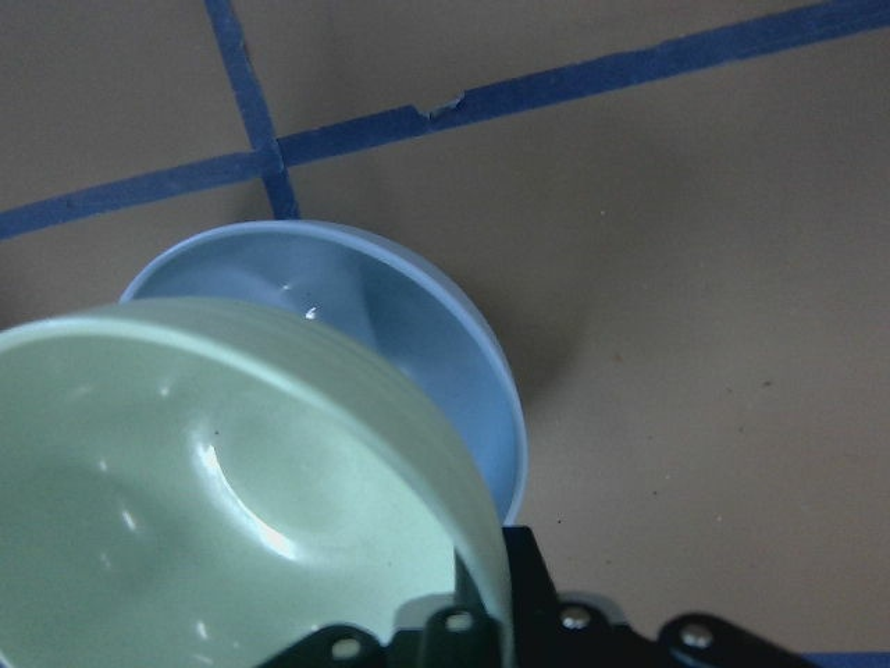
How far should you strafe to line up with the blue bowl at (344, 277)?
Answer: 4.6 cm left
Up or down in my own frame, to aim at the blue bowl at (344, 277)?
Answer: up
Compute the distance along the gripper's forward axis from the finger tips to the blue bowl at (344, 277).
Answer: 5.8 cm
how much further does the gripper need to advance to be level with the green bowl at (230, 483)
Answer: 3.2 cm
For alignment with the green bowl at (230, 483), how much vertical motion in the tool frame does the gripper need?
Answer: 1.0 cm up
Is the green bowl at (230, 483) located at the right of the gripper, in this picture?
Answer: no
